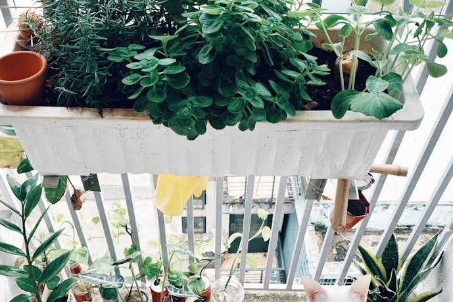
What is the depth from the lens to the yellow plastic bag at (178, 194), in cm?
100.6
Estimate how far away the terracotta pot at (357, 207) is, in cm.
102.6
